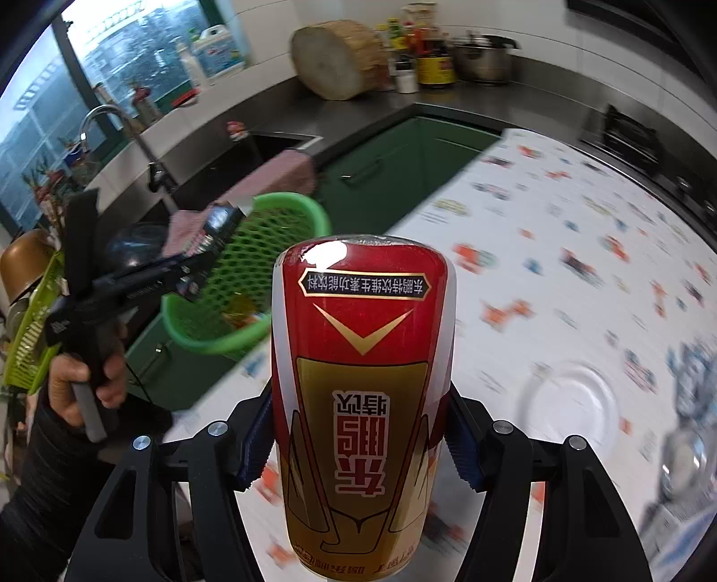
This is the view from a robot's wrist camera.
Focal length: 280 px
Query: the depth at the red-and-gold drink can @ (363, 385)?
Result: Maybe 7.4 cm.
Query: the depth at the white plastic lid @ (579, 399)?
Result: Maybe 16.2 cm.
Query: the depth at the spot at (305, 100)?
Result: Maybe 87.5 cm.
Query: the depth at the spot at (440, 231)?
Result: Maybe 30.1 cm.
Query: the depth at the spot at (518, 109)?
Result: Maybe 52.5 cm.
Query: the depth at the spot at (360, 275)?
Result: Maybe 7.8 cm.
